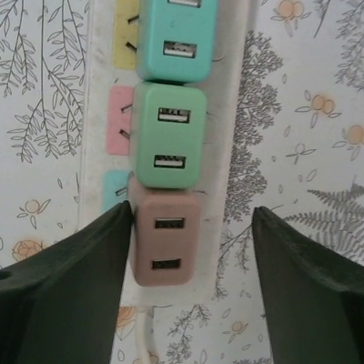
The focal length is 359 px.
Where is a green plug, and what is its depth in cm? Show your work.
Location: (167, 135)
Edges: (162, 189), (172, 85)
Span in pixels = sqrt((172 - 162)^2 + (189 - 85)^2) = 104 px
Physical span: about 4.0 cm
Distance = focal length * physical span / span in pixels = 359 * 4.0 / 104 = 13.8 cm
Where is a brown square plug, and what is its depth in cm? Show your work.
Location: (167, 241)
Edges: (165, 191), (168, 285)
Span in pixels = sqrt((168 - 165)^2 + (285 - 191)^2) = 94 px
Physical span: about 4.0 cm
Distance = focal length * physical span / span in pixels = 359 * 4.0 / 94 = 15.3 cm
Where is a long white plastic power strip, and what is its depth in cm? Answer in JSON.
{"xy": [234, 85], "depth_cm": 18.6}
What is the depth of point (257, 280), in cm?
24.8
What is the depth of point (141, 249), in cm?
14.3
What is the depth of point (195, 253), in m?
0.15
